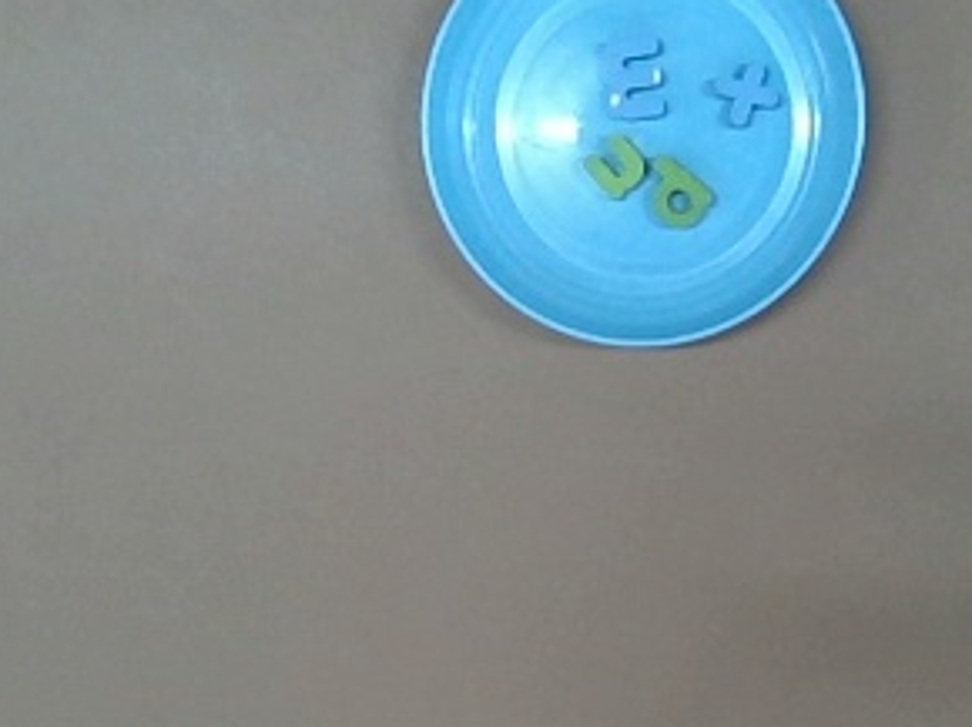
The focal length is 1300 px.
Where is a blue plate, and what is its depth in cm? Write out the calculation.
Pixel: (641, 98)
Edge pixels: (423, 118), (863, 118)
Apparent size = 863 - 423 = 440 px
Physical size ≈ 19.8 cm
Distance = focal length · physical size / apparent size = 1300 · 19.8 / 440 = 58.5 cm
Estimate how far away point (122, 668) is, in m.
0.670
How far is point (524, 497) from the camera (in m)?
0.641
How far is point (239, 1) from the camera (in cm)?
60.6
